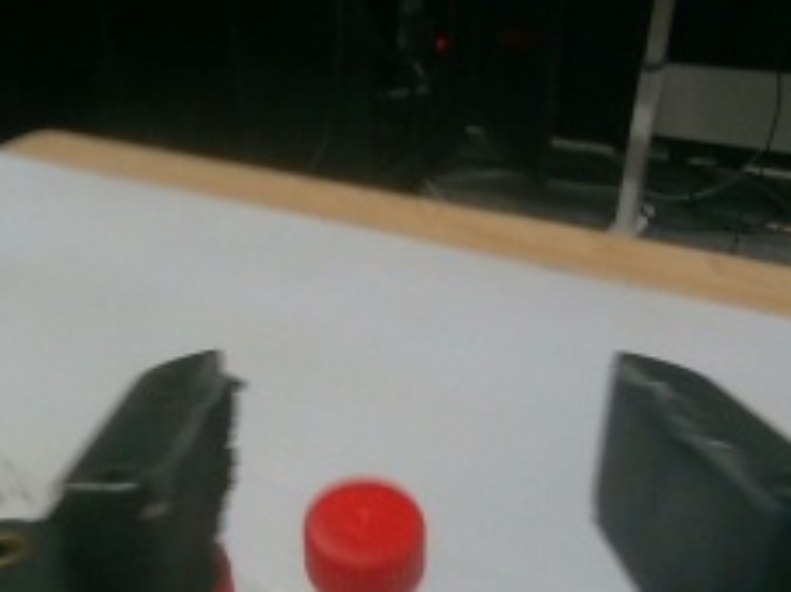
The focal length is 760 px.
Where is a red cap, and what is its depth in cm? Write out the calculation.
Pixel: (362, 523)
Opposite edges: (306, 544), (421, 544)
Size in the image = 421 - 306 = 115 px
Physical size ~ 1.9 cm
Depth = focal length * physical size / size in the image = 760 * 1.9 / 115 = 12.6 cm
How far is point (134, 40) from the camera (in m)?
1.620
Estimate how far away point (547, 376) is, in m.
0.364
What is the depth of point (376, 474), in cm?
31.7
